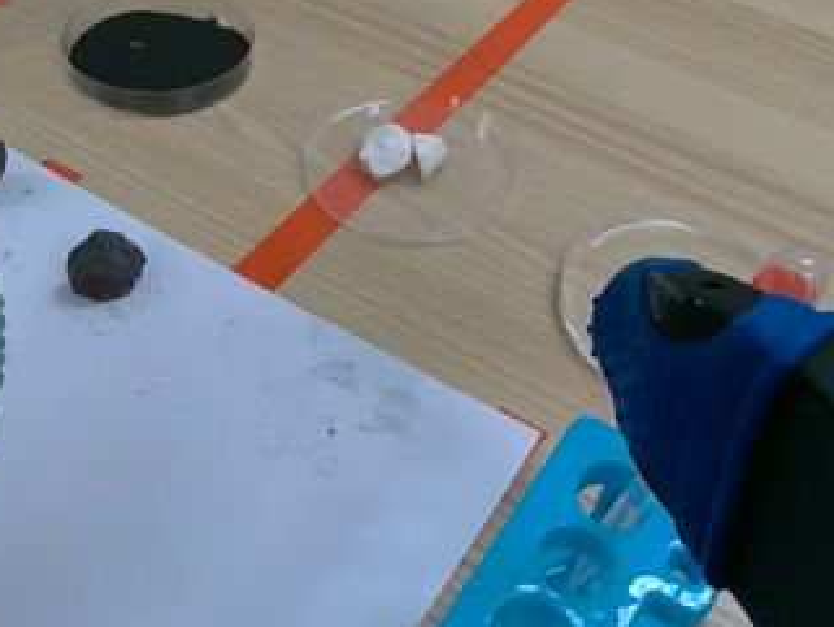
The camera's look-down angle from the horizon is 50 deg.
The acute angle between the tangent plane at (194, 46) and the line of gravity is 89 deg.
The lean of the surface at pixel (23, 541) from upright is 90 deg.
